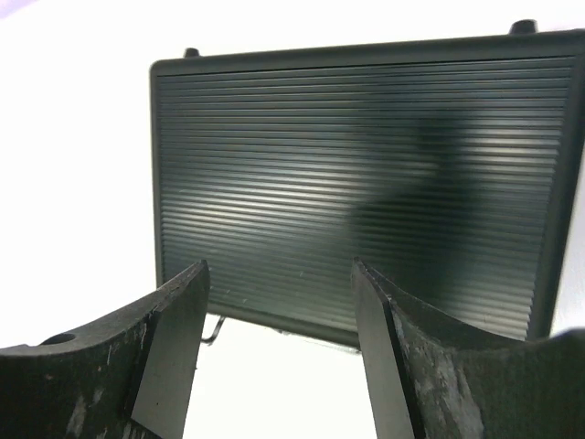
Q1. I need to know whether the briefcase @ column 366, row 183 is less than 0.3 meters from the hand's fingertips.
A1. Yes.

